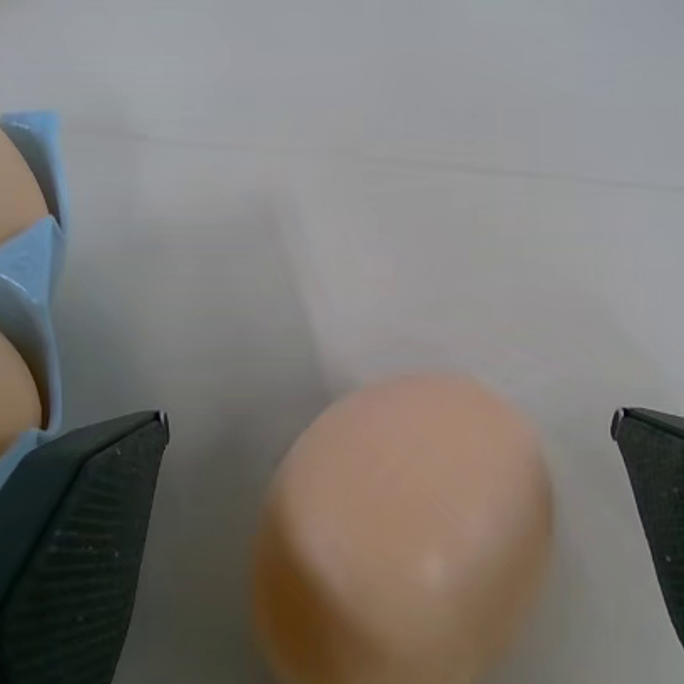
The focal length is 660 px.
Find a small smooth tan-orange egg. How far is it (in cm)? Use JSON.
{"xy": [405, 530], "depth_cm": 8.0}
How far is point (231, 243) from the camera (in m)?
0.16
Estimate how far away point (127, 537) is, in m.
0.08
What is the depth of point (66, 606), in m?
0.07
